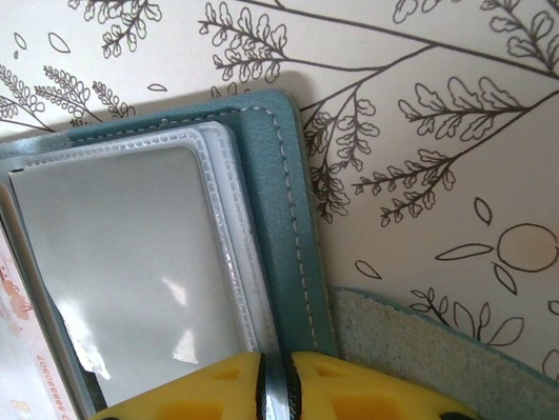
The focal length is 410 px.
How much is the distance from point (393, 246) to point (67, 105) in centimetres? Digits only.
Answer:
8.3
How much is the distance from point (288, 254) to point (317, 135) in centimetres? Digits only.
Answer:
2.3
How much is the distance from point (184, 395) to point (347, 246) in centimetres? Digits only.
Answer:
4.0
